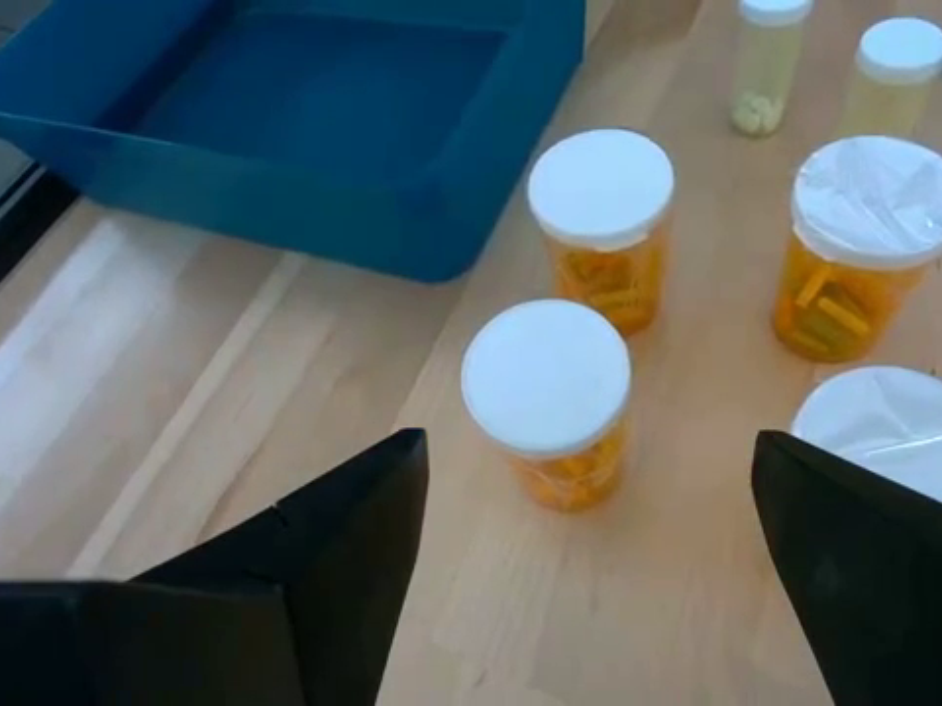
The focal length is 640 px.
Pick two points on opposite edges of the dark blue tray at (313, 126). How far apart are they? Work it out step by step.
Actual span ≈ 24.2 cm
Edge pixels: (10, 141), (534, 141)
Apparent span = 534 − 10 = 524 px
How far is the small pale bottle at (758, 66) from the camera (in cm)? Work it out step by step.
Actual span ≈ 2.4 cm
Edge pixels: (737, 65), (796, 69)
Apparent span = √((796 − 737)² + (69 − 65)²) = 59 px
Depth = focal length × actual span ÷ apparent span = 640 × 2.4 ÷ 59 = 26.0 cm
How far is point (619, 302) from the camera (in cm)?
22.9
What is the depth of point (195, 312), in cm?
29.0
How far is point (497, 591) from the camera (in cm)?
20.7
